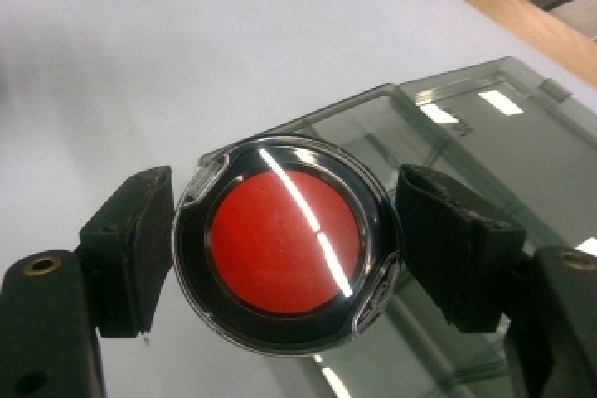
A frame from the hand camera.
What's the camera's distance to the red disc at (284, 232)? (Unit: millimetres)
87 mm.
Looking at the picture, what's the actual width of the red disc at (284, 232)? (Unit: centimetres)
3.5 cm.
